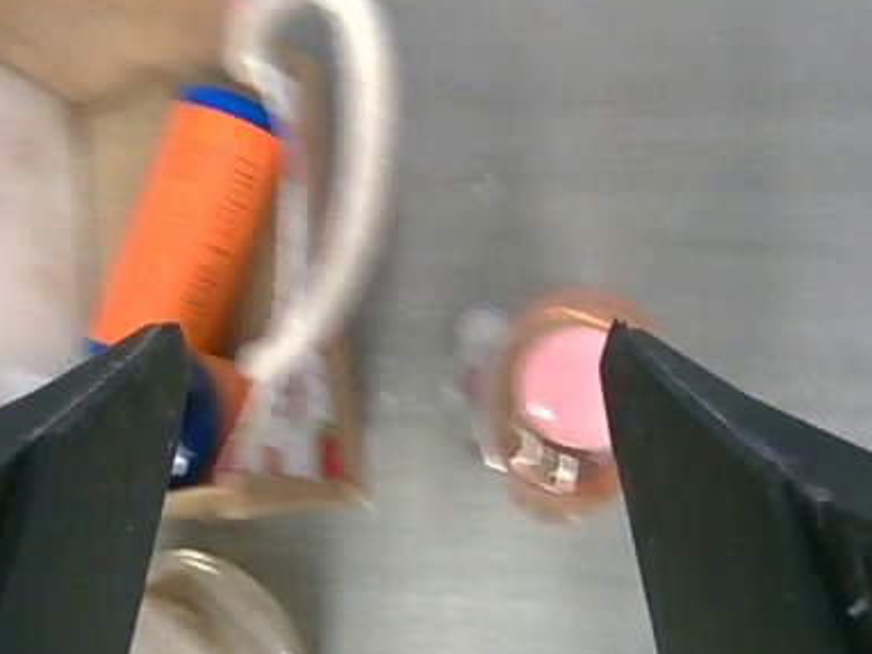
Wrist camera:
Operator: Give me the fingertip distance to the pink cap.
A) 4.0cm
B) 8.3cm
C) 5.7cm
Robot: B
